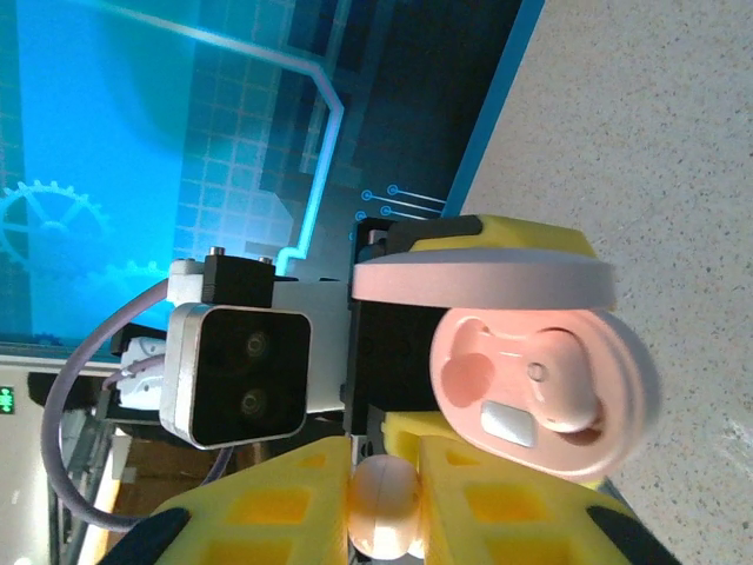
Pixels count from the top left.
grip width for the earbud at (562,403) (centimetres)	1.3
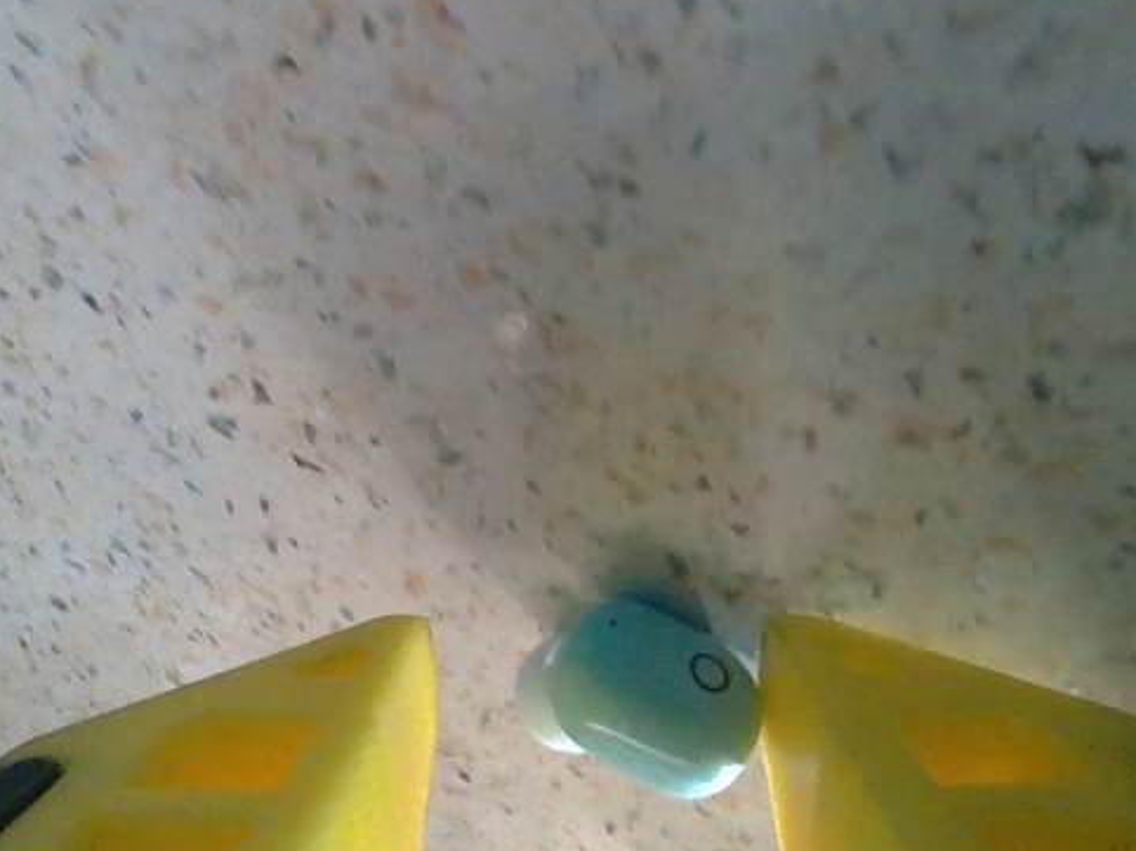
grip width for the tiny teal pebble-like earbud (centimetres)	2.3
